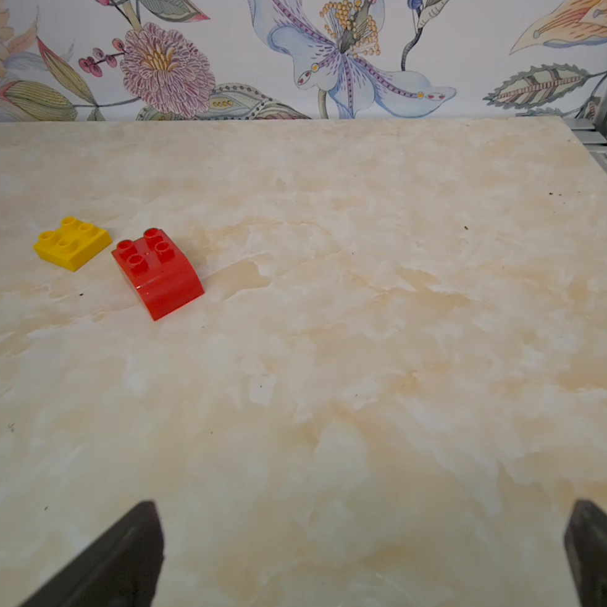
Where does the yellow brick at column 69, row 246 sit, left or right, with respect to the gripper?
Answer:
left
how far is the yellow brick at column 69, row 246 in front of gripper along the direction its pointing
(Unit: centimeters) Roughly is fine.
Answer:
about 18 cm
